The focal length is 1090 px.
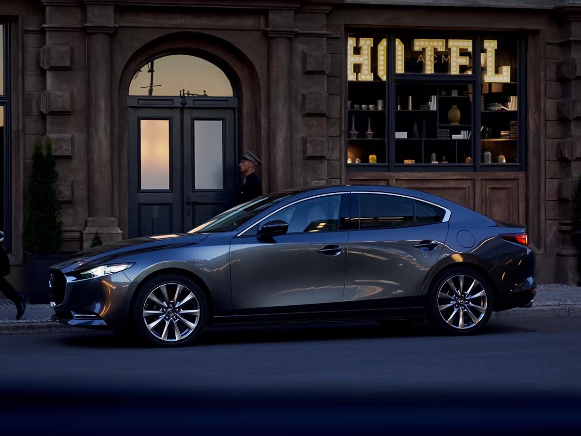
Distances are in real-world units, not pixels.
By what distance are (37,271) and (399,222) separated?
5428 mm

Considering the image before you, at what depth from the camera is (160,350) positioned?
942 centimetres

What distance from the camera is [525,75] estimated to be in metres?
17.1

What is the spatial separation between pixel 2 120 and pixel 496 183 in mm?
7528

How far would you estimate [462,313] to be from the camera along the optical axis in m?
10.6

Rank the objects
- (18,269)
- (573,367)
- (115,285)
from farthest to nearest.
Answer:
(18,269)
(115,285)
(573,367)

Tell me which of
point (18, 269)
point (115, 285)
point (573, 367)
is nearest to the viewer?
point (573, 367)

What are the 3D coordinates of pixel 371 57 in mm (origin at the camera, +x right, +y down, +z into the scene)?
(1226, -2441, 16529)

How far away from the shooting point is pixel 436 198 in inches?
425

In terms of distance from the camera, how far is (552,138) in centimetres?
1688

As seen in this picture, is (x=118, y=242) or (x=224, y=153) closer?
(x=118, y=242)

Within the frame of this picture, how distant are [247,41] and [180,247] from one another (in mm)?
6582

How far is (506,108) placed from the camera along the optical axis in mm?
17133

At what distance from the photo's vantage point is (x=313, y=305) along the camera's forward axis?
1005cm

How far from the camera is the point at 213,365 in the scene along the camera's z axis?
8.27 metres

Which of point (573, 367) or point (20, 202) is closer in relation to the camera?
point (573, 367)

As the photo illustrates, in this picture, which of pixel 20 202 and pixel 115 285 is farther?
pixel 20 202

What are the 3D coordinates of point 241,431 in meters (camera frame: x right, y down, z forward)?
(-0.06, 0.28, 1.43)

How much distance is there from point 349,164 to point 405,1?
2.56 m

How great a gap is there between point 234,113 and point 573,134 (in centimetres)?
517

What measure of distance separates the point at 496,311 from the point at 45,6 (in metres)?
7.49

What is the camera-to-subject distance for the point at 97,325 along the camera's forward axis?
379 inches

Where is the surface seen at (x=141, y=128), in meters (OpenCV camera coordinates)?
(-2.19, -1.32, 15.94)
